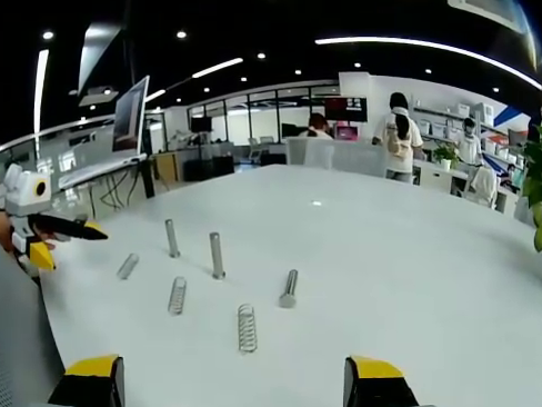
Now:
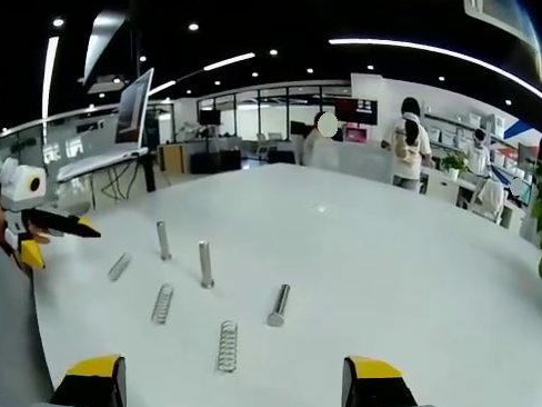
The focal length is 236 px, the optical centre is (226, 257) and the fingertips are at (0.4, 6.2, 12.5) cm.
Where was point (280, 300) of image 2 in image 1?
[290, 284]
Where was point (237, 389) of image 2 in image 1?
[253, 372]
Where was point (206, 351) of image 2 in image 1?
[225, 335]
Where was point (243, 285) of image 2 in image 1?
[253, 273]
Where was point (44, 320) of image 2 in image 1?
[56, 321]
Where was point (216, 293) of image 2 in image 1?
[228, 282]
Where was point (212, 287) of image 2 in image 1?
[224, 278]
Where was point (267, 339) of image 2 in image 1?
[282, 320]
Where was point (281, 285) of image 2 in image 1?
[289, 270]
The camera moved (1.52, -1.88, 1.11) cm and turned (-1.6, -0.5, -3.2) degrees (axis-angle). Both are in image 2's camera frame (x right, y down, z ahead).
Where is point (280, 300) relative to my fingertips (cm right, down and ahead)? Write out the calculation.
Match in image 1: (290, 284)
Lens distortion: small
Corrected for the turn = (290, 284) rotated by (1.6, 0.5, 3.2) degrees = (291, 281)
Disparity in y = 281 − 300 = -19 px
Pixels from centre = 281 − 257 = 24 px
Depth = (focal length × move down − pixels from centre × move ahead) ÷ disparity = (236 × (-1.88) − 24 × 1.11) ÷ (-19) = (-443.68 − 26.64) ÷ (-19) = -470.32 ÷ (-19) = 24.8 cm
Right of the camera ≈ 5.9 cm
Down from the camera ≈ 4.7 cm
From the fingertips = (right, down, depth) − fingertips = (5.9, 4.7, 24.8) − (0.4, 6.2, 12.5) = (5.5, -1.5, 12.3) cm
Between the fingers? no
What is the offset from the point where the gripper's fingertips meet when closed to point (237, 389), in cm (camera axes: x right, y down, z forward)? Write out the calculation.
Match in image 1: (253, 372)
Lens distortion: too large to triangulate
Estimated depth ≈ 16.4 cm
Right of the camera ≈ 0.9 cm
Down from the camera ≈ 10.4 cm
From the fingertips = (right, down, depth) − fingertips = (0.9, 10.4, 16.4) − (0.4, 6.2, 12.5) = (0.5, 4.2, 3.9) cm
Between the fingers? no
